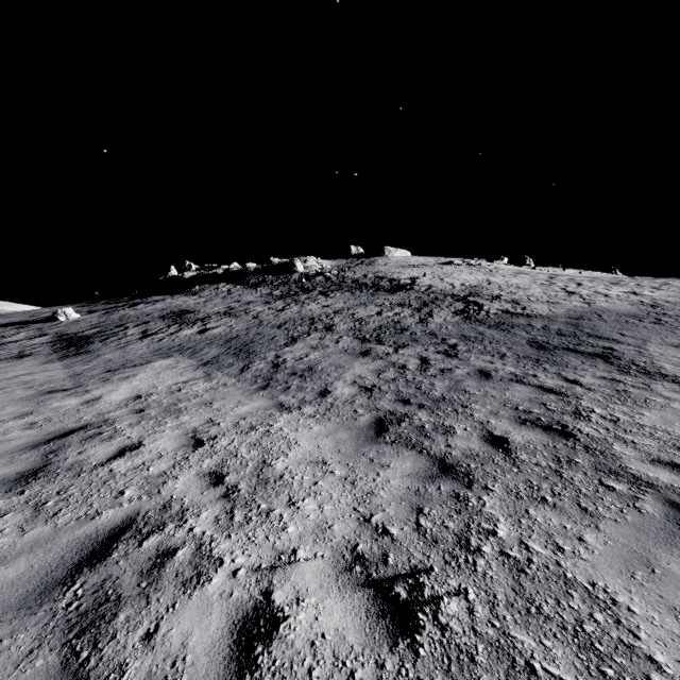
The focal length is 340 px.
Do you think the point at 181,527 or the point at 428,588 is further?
the point at 181,527

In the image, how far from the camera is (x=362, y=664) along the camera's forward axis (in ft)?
7.29

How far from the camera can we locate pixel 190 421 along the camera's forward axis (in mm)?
6719

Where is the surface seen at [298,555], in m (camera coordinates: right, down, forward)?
(-0.39, 2.00, 3.17)

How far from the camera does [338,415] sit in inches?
267

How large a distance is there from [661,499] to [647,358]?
795cm

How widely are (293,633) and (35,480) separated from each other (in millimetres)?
4392

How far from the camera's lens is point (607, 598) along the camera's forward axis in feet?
8.50

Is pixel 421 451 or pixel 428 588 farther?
pixel 421 451

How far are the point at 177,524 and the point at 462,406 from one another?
5.23 metres

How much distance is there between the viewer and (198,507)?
3904mm

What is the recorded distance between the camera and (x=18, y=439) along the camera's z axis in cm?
623

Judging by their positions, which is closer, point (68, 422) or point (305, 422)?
point (305, 422)

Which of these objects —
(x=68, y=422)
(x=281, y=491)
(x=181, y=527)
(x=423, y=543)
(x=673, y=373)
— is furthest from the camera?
(x=673, y=373)

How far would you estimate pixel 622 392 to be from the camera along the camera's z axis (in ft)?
23.4

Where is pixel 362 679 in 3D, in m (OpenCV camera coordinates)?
(0.14, 2.13, 2.14)

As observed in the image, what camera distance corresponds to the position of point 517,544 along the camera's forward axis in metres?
3.18

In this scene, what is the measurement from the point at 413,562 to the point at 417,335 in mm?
11584

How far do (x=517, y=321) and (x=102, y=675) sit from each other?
53.0 ft

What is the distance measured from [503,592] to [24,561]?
14.1 ft

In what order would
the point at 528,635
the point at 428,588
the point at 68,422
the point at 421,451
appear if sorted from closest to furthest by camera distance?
the point at 528,635 → the point at 428,588 → the point at 421,451 → the point at 68,422

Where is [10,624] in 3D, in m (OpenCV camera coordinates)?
(-2.51, 2.16, 2.58)

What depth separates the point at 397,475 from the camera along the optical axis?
449 centimetres
